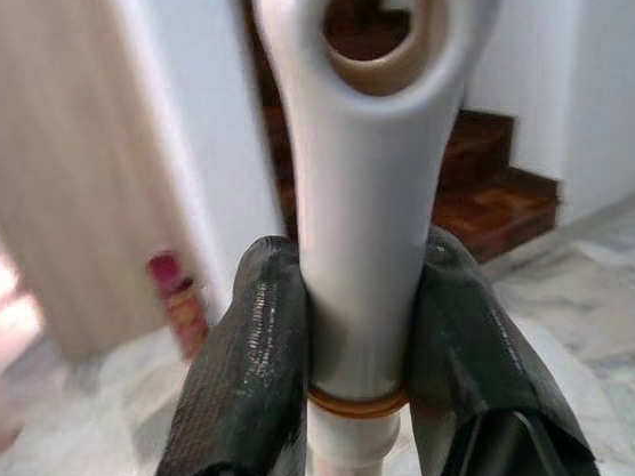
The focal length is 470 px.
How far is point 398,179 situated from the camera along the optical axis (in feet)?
0.209

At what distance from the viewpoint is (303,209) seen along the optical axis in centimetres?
7.3

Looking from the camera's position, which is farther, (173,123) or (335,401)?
(173,123)

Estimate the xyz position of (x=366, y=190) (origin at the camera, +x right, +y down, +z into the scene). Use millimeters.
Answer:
(7, -7, 64)

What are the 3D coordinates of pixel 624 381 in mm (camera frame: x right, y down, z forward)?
(661, 310, 999)

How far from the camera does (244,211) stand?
90.7 centimetres

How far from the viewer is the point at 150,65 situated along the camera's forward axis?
82.6 cm

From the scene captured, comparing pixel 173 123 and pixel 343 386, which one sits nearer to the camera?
pixel 343 386

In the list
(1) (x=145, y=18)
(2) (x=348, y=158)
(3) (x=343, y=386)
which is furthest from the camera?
(1) (x=145, y=18)

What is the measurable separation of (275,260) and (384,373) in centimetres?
2.8

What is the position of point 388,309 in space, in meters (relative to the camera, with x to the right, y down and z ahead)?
(0.011, 0.011, 0.074)

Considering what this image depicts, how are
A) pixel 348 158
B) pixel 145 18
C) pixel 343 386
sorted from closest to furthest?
1. pixel 348 158
2. pixel 343 386
3. pixel 145 18

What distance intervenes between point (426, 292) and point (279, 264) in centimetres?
2.5

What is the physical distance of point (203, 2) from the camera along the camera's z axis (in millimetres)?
784

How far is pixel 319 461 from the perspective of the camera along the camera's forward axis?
10.5 cm

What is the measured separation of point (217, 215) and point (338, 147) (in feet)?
2.790

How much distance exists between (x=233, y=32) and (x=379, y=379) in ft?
2.741

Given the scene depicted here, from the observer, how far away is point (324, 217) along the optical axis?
6.8 centimetres

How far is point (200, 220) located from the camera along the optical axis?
0.948 meters

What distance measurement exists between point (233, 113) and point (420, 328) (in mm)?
821

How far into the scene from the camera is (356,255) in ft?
0.228

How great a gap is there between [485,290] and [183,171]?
0.894 metres

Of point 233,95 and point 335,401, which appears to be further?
point 233,95
